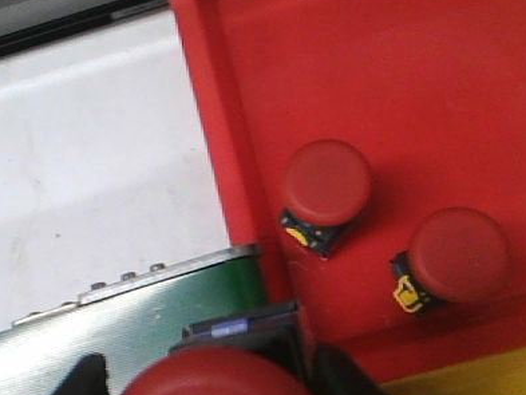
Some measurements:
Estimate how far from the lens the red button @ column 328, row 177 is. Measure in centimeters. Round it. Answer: ~27 cm
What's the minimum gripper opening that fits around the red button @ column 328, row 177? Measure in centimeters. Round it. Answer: ~4 cm
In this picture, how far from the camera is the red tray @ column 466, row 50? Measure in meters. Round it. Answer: ~0.35 m
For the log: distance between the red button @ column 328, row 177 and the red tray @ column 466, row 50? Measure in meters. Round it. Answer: ~0.14 m
